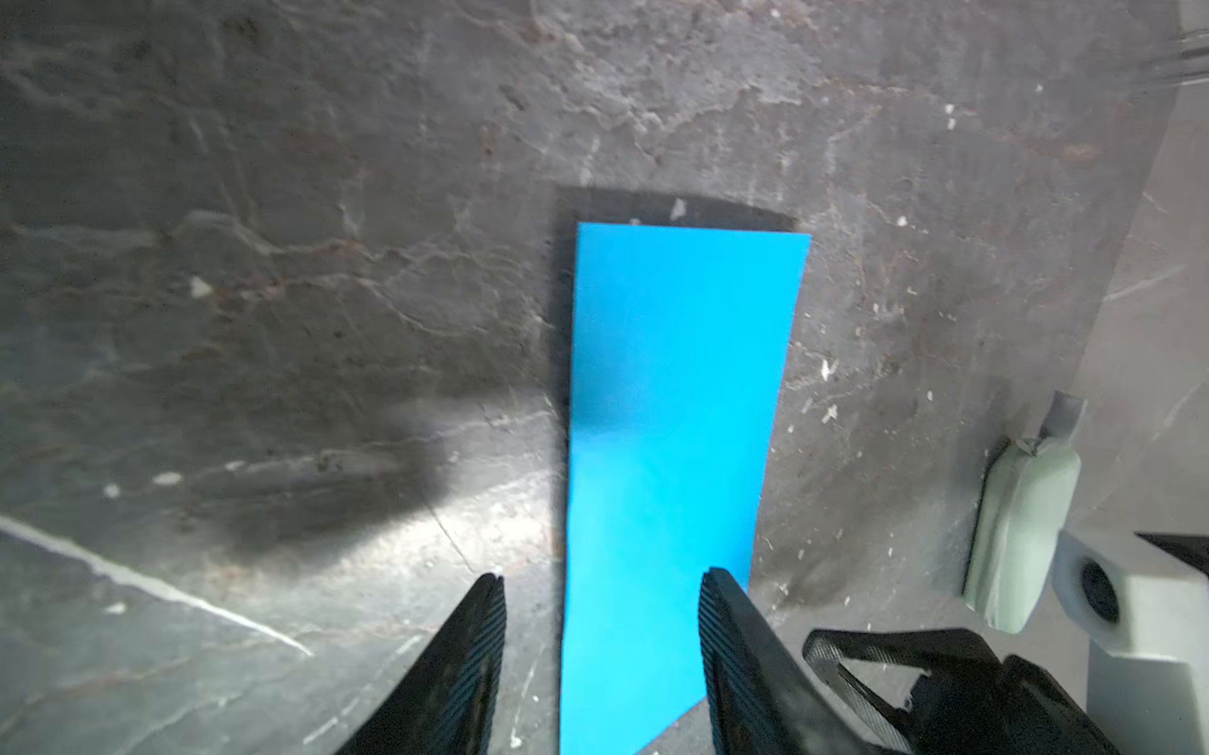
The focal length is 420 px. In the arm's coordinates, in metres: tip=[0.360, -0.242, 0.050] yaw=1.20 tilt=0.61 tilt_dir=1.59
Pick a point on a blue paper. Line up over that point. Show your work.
Blue paper: pixel (686, 297)
Where the gripper would land: (531, 516)
Gap right in the image ~ 0.053 m
Gap up in the image ~ 0.057 m
Image right, in the arm's axes = (cos(yaw), sin(yaw)) = (cos(1.20), sin(1.20)) = (0.362, 0.932)
Image up, in the arm's axes = (-sin(yaw), cos(yaw)) = (-0.932, 0.362)
Move = gap right * image right + gap up * image up = 0.053 * (0.362, 0.932) + 0.057 * (-0.932, 0.362) = (-0.034, 0.070) m
New position = tip + move = (0.360, -0.242) + (-0.034, 0.070) = (0.326, -0.172) m
Length of the move = sqrt((-0.034)**2 + 0.070**2) = 0.078 m
Lined up before the move (within 0.02 m)? 0.078 >= 0.02, so no
